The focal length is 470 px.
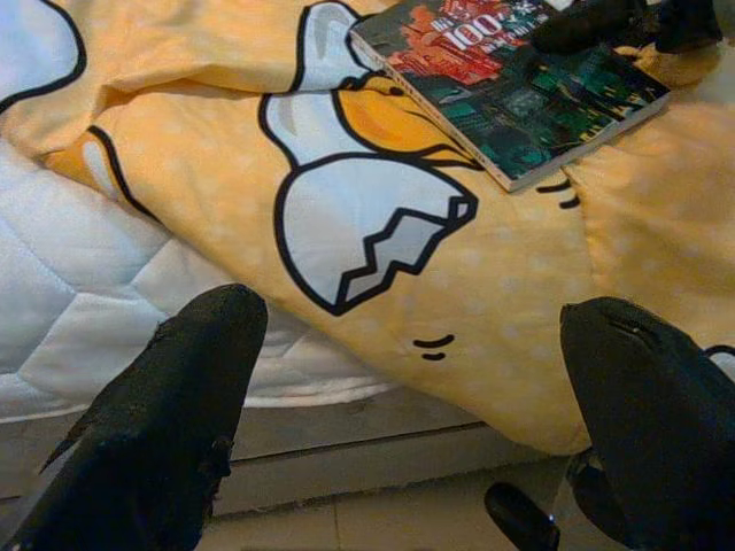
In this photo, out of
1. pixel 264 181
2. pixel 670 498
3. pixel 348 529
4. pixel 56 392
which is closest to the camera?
pixel 670 498

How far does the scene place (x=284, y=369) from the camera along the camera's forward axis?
34.0cm

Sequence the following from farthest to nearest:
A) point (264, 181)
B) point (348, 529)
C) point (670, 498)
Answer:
point (348, 529) → point (264, 181) → point (670, 498)

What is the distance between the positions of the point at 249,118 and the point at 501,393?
0.805 feet

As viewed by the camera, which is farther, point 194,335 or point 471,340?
point 471,340

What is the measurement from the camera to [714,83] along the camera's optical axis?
1.099 feet

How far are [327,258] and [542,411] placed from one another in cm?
18.4

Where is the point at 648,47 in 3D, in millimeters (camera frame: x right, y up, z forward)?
(194, 160, 325)

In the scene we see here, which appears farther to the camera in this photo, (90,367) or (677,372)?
(90,367)

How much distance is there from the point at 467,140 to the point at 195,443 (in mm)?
277

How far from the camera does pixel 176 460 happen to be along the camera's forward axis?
0.211 feet

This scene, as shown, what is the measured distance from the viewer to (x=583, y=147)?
1.011 feet

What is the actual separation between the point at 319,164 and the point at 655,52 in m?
0.248

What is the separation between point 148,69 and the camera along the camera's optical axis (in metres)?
0.309

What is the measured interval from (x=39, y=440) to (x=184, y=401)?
1.362 feet

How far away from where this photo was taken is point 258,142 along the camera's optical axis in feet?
0.970

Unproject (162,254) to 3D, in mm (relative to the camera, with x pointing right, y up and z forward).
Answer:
(-134, 14, 300)

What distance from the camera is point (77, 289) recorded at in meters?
0.301

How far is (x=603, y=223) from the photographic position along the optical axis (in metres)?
0.298

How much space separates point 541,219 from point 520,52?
14.0 centimetres

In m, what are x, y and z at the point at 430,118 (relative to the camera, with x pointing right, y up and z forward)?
(0.040, 0.108, 0.322)

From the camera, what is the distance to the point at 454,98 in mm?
325

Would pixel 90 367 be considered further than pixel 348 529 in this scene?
No
